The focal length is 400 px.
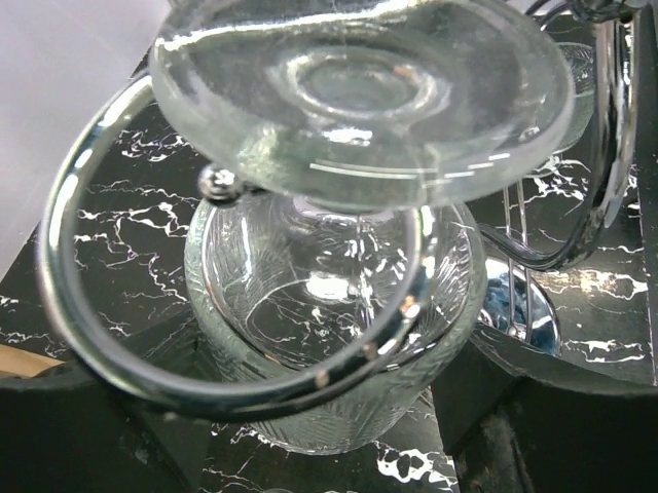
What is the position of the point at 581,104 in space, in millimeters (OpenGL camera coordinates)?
(212, 124, -336)

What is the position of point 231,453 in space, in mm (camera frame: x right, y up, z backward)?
(-88, -181, -353)

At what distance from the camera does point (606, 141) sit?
0.108 m

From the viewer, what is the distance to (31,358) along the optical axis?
10.57 inches

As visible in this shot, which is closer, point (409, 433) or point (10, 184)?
point (409, 433)

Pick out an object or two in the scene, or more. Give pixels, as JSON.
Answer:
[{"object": "wine glass", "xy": [329, 277]}]

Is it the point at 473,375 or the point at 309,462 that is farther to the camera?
the point at 309,462

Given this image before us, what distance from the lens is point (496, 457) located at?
8.4cm

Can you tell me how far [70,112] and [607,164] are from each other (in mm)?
658

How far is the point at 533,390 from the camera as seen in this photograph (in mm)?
69

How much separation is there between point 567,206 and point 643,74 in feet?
0.690

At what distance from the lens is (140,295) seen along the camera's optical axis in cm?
45.0

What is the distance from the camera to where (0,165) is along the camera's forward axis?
48.4cm

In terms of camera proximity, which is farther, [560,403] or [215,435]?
[215,435]

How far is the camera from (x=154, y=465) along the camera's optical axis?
0.084 metres

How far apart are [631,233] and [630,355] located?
0.118 meters

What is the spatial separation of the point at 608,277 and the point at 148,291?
1.528 ft

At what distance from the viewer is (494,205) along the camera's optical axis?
414mm
